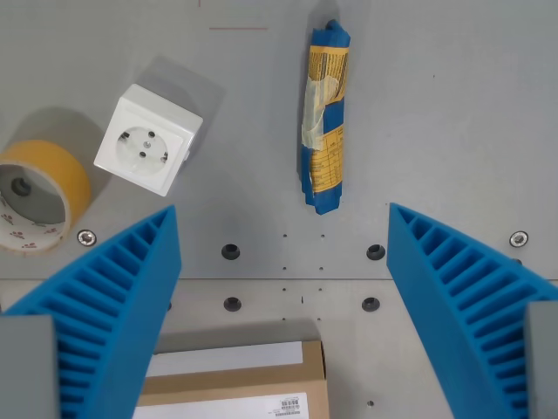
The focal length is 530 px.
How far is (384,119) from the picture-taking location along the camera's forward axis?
0.455 m

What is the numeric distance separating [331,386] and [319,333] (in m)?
0.074

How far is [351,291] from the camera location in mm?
531

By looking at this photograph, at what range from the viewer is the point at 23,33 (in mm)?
422

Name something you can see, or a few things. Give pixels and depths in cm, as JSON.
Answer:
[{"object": "white socket cube", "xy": [148, 138], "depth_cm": 42.5}, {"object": "blue bag", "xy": [325, 118], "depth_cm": 42.4}, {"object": "brown cardboard box", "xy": [235, 388], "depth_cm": 50.2}, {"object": "grey worktop", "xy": [453, 113], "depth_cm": 45.4}]

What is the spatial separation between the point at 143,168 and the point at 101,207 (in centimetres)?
9.1

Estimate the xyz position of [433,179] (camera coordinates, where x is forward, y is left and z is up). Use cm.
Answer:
(48.0, -13.8, 3.2)

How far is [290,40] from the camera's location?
426mm

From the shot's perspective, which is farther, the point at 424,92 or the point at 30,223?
the point at 30,223

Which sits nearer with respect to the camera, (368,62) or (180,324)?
(368,62)

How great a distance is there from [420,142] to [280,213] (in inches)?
5.55

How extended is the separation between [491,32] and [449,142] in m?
0.094

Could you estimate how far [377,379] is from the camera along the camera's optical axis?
582 millimetres

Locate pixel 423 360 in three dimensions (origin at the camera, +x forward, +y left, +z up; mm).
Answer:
(572, -152, -157)

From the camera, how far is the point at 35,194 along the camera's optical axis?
48.4 centimetres

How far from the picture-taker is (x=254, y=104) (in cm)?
44.8

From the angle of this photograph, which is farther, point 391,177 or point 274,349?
point 274,349

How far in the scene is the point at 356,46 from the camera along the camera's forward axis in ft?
1.407
